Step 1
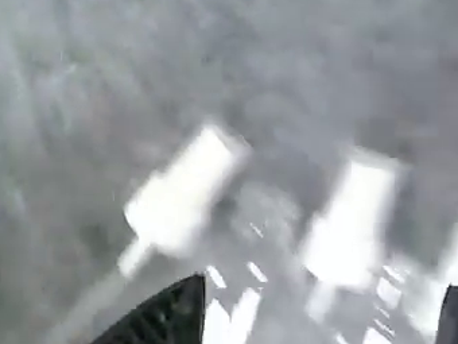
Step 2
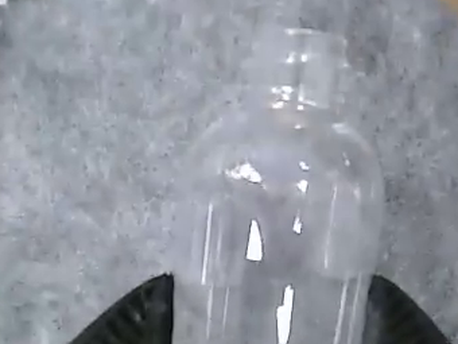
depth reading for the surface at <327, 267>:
133mm.
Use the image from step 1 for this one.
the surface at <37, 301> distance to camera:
225mm.
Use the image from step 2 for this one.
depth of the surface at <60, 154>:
141mm.
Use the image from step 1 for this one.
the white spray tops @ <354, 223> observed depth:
207mm.
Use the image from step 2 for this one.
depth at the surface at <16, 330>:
146mm.
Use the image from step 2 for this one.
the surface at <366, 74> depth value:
135mm.
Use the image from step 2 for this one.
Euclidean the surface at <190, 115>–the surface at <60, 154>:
31mm.
